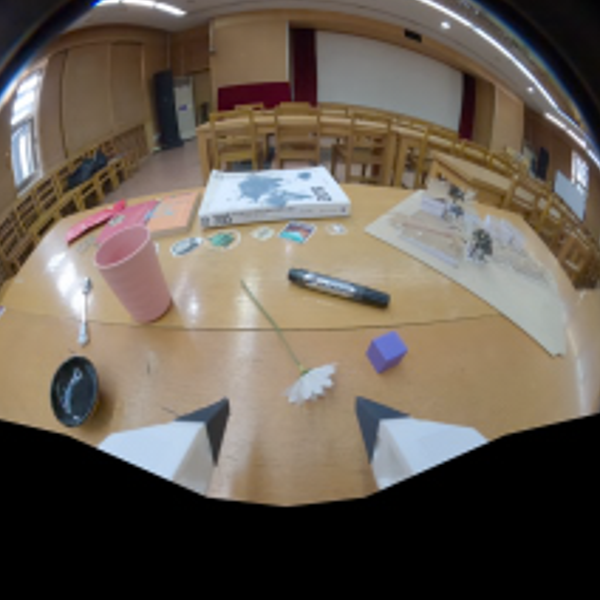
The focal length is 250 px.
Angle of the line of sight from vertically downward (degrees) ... 42
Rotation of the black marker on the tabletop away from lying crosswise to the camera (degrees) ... 22
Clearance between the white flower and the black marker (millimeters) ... 100
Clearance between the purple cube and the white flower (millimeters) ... 44
